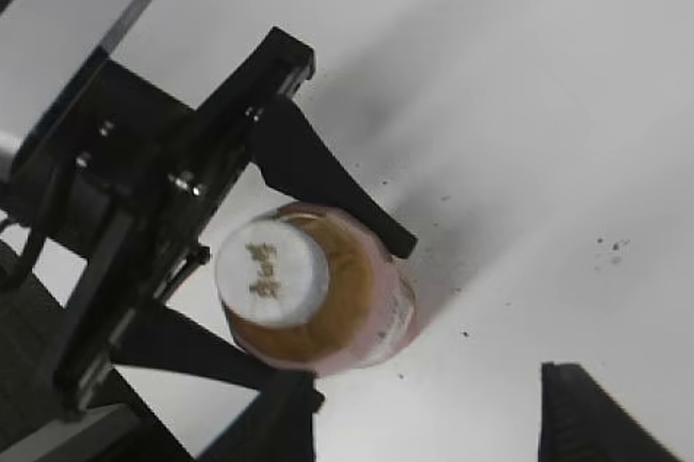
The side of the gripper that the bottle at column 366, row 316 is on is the left.
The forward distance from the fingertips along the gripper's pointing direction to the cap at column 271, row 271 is 0.081 m.
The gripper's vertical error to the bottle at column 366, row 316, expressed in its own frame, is 0.034 m down.
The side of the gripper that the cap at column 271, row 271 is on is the left.
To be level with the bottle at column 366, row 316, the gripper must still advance 0.103 m.
